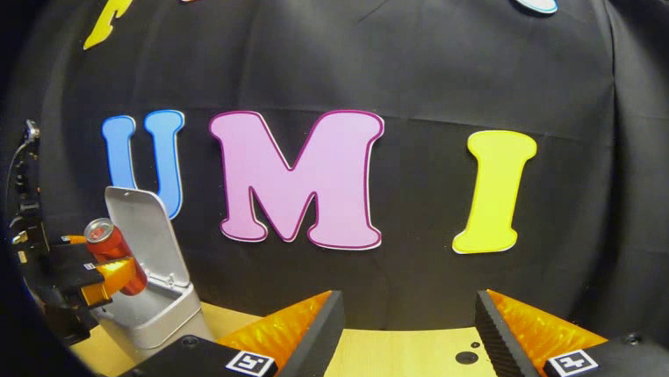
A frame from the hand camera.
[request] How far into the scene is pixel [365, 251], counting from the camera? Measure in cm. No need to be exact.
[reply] 57 cm.
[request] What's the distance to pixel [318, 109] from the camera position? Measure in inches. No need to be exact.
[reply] 20 in.
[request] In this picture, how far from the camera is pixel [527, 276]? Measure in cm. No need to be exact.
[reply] 55 cm.
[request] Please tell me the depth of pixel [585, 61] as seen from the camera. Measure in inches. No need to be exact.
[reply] 16 in.
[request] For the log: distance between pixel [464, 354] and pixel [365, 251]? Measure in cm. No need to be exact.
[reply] 40 cm.
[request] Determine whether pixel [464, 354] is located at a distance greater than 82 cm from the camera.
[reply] No.
